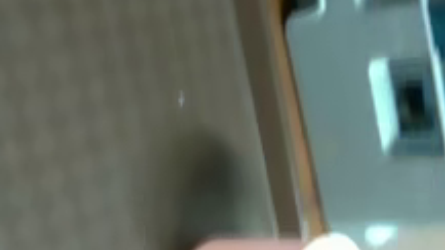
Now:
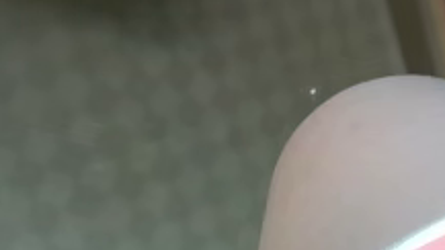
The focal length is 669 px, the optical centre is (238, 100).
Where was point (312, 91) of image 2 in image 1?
[180, 100]
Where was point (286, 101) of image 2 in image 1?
[159, 106]
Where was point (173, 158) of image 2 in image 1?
[69, 147]
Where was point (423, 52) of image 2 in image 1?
[263, 75]
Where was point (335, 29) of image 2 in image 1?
[200, 51]
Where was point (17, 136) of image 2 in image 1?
out of view
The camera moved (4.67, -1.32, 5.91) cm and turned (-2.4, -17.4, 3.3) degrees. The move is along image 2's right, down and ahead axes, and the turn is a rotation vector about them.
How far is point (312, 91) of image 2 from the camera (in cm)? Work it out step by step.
Same point in image 1: (180, 100)
Lens distortion: small
With the camera's turn undone = (180, 100) rotated by (2.4, 17.4, -3.3) degrees = (385, 69)
Shift in x = 385 - 312 = 73 px
Pixels from centre = 385 - 238 = 147 px
Depth = (focal length × move right - pixels from centre × move ahead) / shift = (669 × 4.67 - 147 × 5.91) / 73 = (3124.23 - 868.77) / 73 = 2255.46 / 73 = 30.9 cm
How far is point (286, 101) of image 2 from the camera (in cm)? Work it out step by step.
Same point in image 1: (159, 106)
Lens distortion: small
With the camera's turn undone = (159, 106) rotated by (2.4, 17.4, -3.3) degrees = (364, 76)
Shift in x = 364 - 286 = 78 px
Pixels from centre = 364 - 238 = 126 px
Depth = (focal length × move right - pixels from centre × move ahead) / shift = (669 × 4.67 - 126 × 5.91) / 78 = (3124.23 - 744.66) / 78 = 2379.57 / 78 = 30.5 cm
